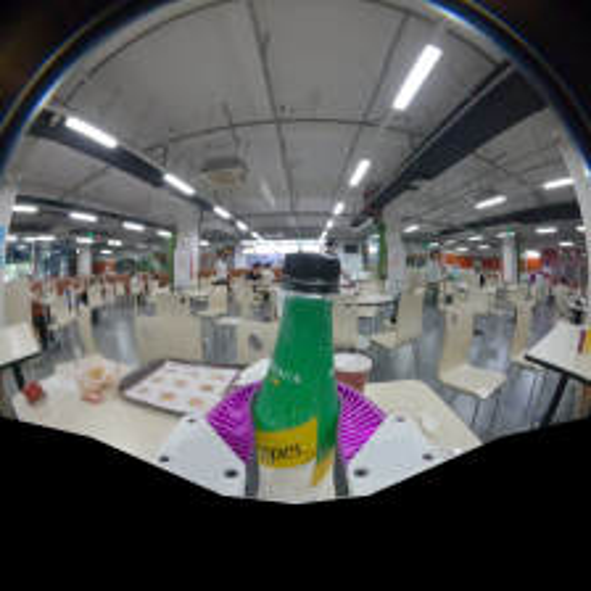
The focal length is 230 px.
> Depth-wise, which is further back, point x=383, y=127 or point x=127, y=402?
Point x=383, y=127
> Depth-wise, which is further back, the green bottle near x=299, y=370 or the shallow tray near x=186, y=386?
The shallow tray
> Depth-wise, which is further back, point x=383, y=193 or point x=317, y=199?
Point x=317, y=199
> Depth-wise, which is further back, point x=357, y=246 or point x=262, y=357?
Point x=357, y=246
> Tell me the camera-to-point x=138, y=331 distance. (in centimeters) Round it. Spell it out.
Eighty-four centimetres
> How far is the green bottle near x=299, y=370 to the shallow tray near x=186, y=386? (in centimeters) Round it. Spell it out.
Fifty-seven centimetres
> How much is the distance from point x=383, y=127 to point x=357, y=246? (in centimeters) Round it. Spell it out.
Five hundred forty-nine centimetres
